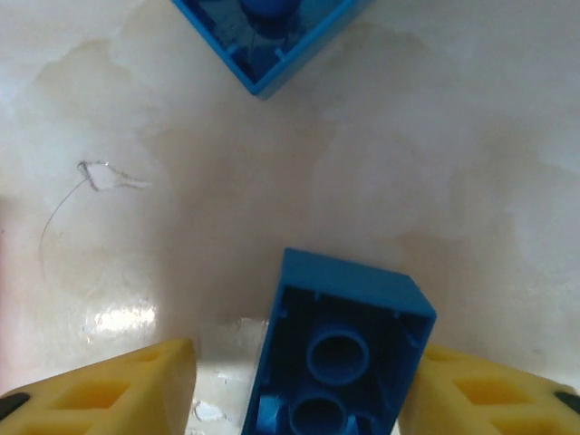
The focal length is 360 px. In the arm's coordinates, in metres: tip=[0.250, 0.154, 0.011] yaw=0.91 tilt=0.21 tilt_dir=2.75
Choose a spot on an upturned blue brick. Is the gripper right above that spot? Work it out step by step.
Upturned blue brick: at (340, 353)
Where the gripper would land: (292, 356)
Error right in the picture: about 0.011 m
Error up in the picture: about 0.011 m
Picture right, in the arm's axes = (cos(yaw), sin(yaw)) = (cos(0.91), sin(0.91)) = (0.614, 0.790)
Picture up, in the arm's axes = (-sin(yaw), cos(yaw)) = (-0.790, 0.614)
Move = error right * picture right + error up * picture up = 0.011 * (0.614, 0.790) + 0.011 * (-0.790, 0.614) = (-0.002, 0.015) m
Target = tip + move = (0.250, 0.154) + (-0.002, 0.015) = (0.248, 0.169) m
Distance to move = sqrt((-0.002)^2 + 0.015^2) = 0.015 m
Lined up (within 0.02 m)? 0.015 < 0.02, so yes
